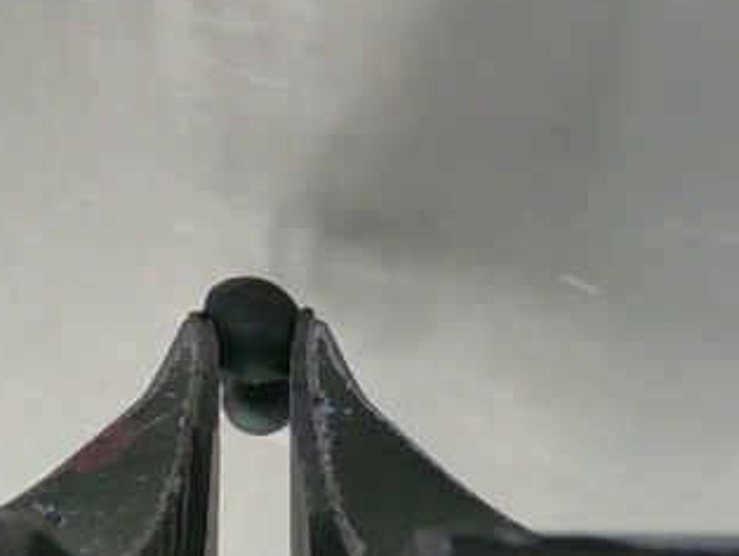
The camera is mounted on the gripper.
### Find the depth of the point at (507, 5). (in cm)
Its depth is about 13 cm.

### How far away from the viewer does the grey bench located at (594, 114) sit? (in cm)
Somewhere near 14 cm.

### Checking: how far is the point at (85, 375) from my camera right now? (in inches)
8 in from the camera.

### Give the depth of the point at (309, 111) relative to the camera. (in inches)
6 in.

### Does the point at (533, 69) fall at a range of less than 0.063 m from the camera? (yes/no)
No

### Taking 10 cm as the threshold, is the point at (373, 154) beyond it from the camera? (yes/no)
Yes

